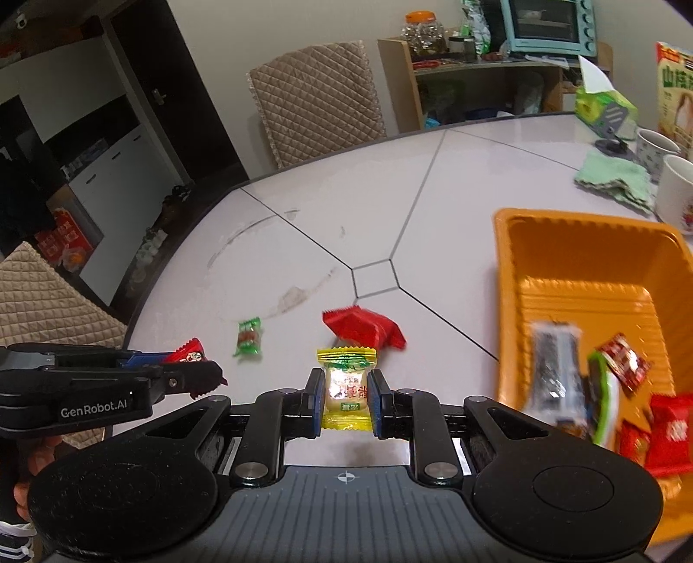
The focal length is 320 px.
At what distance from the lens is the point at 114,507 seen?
0.037 meters

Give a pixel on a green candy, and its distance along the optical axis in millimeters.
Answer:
(249, 340), 320 millimeters

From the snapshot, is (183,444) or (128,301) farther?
(128,301)

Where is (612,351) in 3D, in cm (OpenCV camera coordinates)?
(22.3, 4.4, 20.1)

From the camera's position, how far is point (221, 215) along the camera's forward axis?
22.13 inches

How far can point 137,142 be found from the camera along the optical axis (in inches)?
85.55

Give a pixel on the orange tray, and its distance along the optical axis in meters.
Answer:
[563,256], 0.258 meters

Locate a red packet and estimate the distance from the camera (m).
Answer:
(362, 331), 0.269 m

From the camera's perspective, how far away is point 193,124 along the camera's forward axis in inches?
97.15

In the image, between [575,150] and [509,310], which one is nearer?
[509,310]

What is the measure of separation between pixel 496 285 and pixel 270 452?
11.53 inches

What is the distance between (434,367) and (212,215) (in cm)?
50.9

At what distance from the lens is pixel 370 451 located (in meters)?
0.232

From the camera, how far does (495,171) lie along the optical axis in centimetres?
42.7

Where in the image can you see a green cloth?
[615,182]

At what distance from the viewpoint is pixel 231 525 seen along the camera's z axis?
0.041 meters

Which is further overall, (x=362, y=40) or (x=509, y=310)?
(x=362, y=40)

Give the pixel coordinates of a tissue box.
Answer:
(604, 108)

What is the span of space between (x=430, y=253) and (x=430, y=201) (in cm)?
10.6

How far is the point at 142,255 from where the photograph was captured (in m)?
2.082

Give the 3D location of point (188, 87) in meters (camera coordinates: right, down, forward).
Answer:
(-1.412, -1.906, 2.202)

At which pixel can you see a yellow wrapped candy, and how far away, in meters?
(347, 388), 0.142 meters

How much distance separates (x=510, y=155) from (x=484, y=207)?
0.167m
